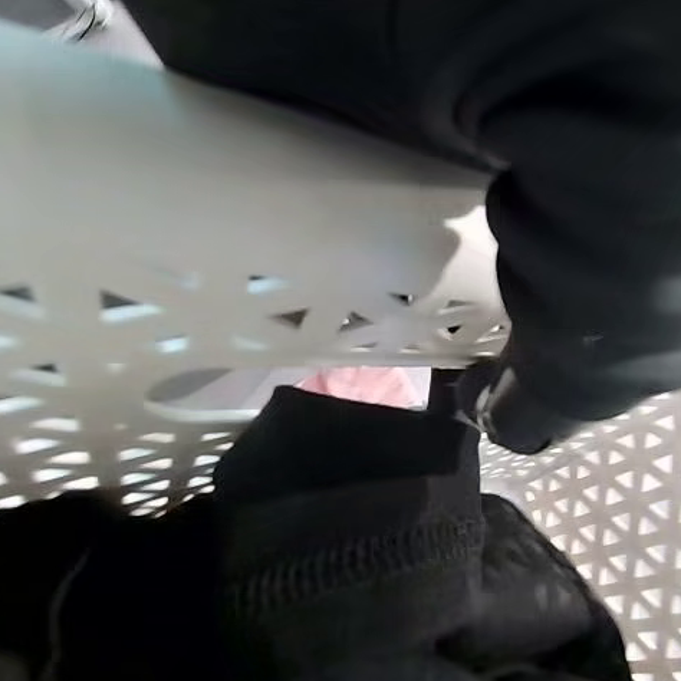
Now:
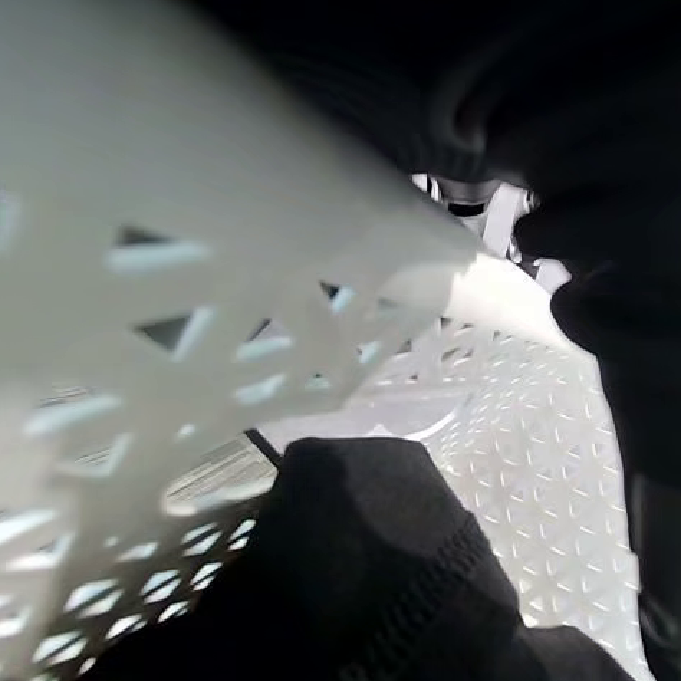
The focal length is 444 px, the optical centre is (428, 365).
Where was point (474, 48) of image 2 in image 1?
moved
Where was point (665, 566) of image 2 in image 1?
on the gripper
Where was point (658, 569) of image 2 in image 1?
on the gripper
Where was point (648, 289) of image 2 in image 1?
on the gripper
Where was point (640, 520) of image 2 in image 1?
on the gripper
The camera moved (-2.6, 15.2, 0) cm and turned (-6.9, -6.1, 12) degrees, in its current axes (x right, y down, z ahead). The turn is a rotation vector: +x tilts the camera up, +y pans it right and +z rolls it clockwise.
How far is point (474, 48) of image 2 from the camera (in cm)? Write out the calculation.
In image 1: it moved, so can't triangulate
Depth by eye ~ 4.9 cm
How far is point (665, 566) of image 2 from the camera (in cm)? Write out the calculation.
In image 1: it moves with the camera, so can't triangulate
Depth by eye ~ 8.4 cm
